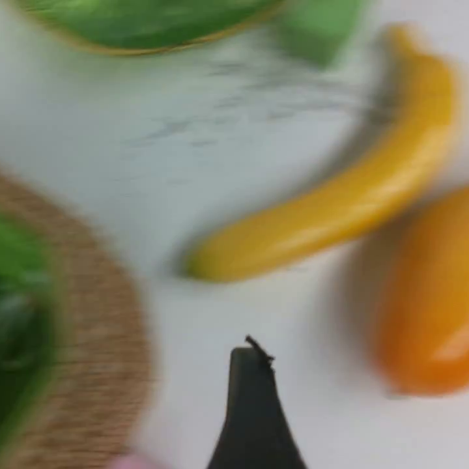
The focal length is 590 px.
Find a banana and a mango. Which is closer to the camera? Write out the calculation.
Banana: at (340, 189), depth ≈ 30.5 cm
Mango: at (456, 286), depth ≈ 26.0 cm
Compare the depths: 26.0 < 30.5
Closer: mango
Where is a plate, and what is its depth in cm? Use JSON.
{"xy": [137, 25], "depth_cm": 35.7}
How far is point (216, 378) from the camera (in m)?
0.325
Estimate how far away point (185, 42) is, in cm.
35.6
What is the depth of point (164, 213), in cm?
35.3
